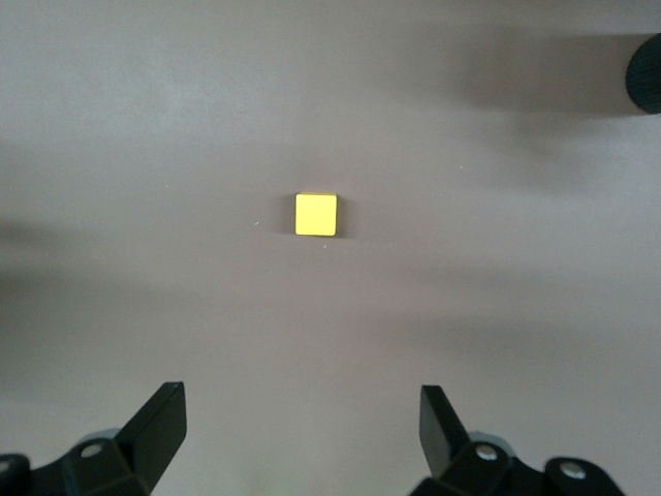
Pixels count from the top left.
(1) Give the distance from the end effector fingertips to the yellow block at (315, 207). Report lengths in metres.
Solution: 0.350 m
